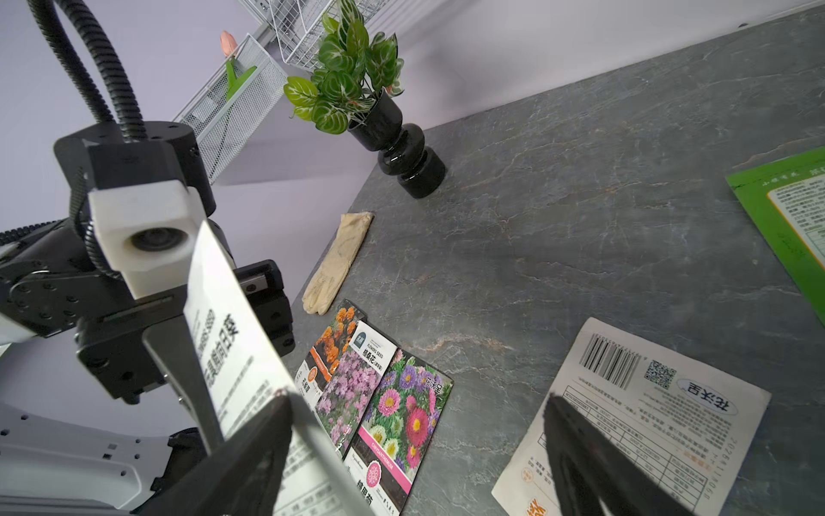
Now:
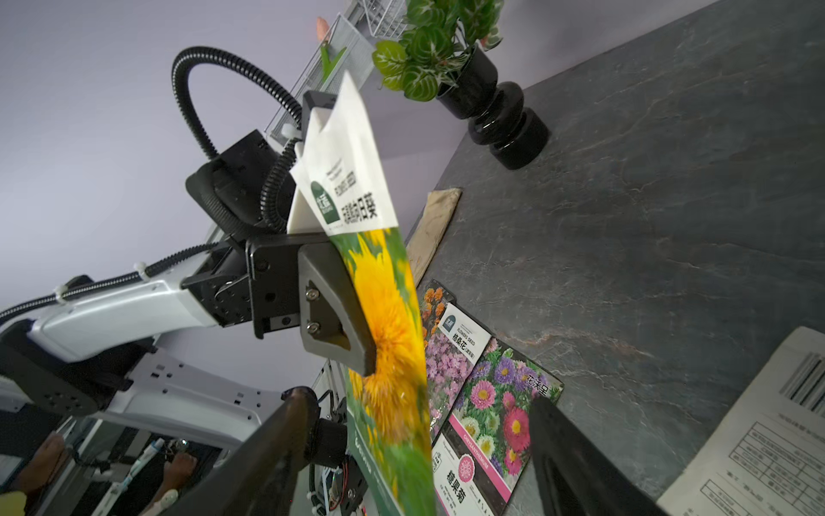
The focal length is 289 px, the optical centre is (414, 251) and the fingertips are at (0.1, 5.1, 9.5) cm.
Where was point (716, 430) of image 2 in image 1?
[546, 396]
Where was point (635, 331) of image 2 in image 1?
[502, 330]
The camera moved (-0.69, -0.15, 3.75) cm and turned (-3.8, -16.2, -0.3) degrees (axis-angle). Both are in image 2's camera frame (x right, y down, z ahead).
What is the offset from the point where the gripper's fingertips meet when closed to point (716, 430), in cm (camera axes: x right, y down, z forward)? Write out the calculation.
Same point in image 1: (546, 396)
Lens distortion: small
Without the rotation = (546, 396) rotated by (3.8, 16.2, 0.3) degrees = (655, 399)
Parallax in x = 655 - 716 = -61 px
Pixels from centre = 655 - 414 = 241 px
Depth = (focal length * move right - pixels from centre * move ahead) / parallax = (289 * (-0.69) - 241 * 3.75) / (-61) = (-199.41 - 903.75) / (-61) = -1103.16 / (-61) = 18.1 cm
Right of the camera ~ 19.0 cm
Down from the camera ~ 10.6 cm
From the fingertips = (right, down, depth) - fingertips = (19.0, 10.6, 18.1) - (0.1, 5.1, 9.5) = (18.9, 5.5, 8.6) cm
Between the fingers? no
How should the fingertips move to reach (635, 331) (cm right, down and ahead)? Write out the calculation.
Same point in image 1: (502, 330)
Lens distortion: small
Without the rotation = (502, 330) rotated by (3.8, 16.2, 0.3) degrees = (600, 320)
Parallax in x = 600 - 635 = -35 px
Pixels from centre = 600 - 414 = 186 px
Depth = (focal length * move right - pixels from centre * move ahead) / parallax = (289 * (-0.69) - 186 * 3.75) / (-35) = (-199.41 - 697.5) / (-35) = -896.91 / (-35) = 25.6 cm
Right of the camera ~ 19.6 cm
Down from the camera ~ 6.7 cm
From the fingertips = (right, down, depth) - fingertips = (19.6, 6.7, 25.6) - (0.1, 5.1, 9.5) = (19.5, 1.6, 16.1) cm
Between the fingers? no
